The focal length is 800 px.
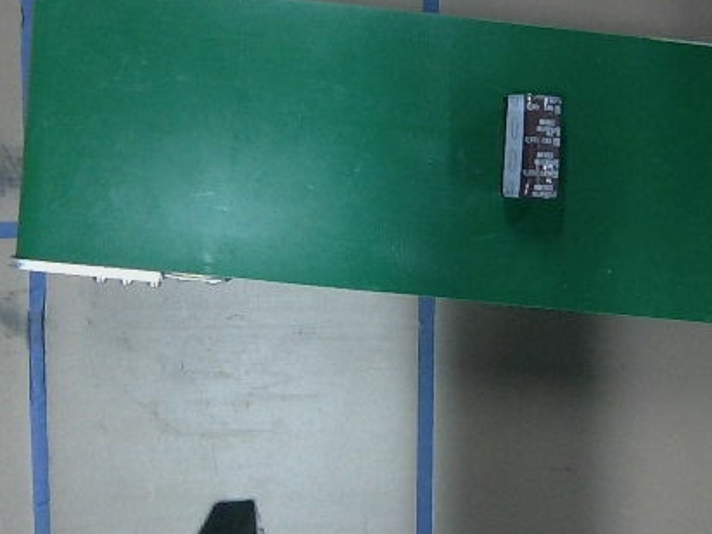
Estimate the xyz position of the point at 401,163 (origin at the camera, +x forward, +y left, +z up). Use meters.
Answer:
(0.423, -0.024, 0.055)

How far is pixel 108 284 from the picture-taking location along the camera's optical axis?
51.6 centimetres

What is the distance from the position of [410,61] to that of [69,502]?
35.1 cm

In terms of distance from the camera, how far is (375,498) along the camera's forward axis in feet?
1.709

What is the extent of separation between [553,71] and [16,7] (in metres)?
0.327

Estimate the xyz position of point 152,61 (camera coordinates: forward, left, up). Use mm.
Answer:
(425, 106, 108)

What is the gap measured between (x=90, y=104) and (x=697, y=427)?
0.410 meters

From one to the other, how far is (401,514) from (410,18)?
308mm

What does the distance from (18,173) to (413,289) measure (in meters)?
0.261

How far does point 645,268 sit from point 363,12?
0.669 feet

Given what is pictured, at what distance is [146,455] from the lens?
0.528 metres

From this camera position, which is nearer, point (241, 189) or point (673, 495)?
point (241, 189)

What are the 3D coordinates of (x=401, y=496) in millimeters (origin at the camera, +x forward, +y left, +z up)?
(520, -30, -147)

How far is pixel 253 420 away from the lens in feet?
1.707

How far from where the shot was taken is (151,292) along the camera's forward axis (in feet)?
1.690

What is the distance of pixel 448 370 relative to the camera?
1.665 feet

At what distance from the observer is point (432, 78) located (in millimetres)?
418

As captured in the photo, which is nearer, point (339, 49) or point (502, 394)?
point (339, 49)

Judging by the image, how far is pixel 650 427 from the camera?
0.503 m

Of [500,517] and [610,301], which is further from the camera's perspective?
[500,517]

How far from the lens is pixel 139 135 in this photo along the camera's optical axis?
43.0cm
